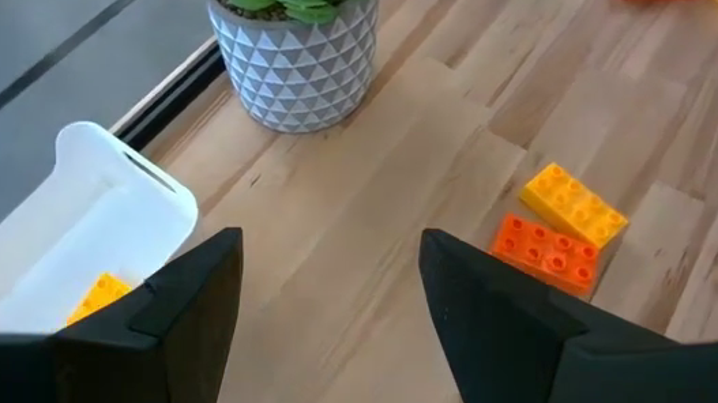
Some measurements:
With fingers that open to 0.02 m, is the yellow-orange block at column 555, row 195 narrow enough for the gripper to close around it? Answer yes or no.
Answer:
no
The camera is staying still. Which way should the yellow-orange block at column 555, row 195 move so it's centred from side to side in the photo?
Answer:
left
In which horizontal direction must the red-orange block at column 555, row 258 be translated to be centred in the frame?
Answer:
left
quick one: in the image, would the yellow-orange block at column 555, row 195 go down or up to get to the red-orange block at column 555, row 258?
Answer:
down
